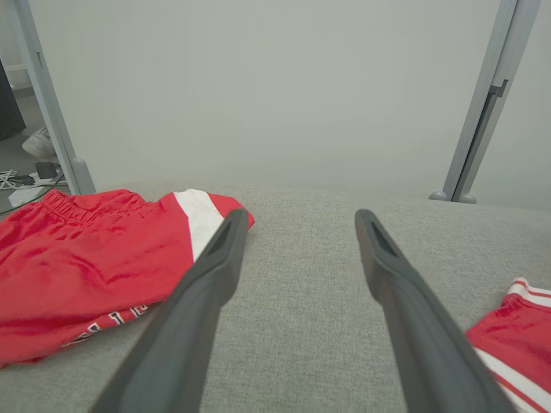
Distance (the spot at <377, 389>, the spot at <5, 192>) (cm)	146.4
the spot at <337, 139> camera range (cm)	62.6
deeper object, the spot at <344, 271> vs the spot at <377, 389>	spot at <344, 271>
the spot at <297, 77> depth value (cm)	57.9
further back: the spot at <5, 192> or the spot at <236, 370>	spot at <5, 192>
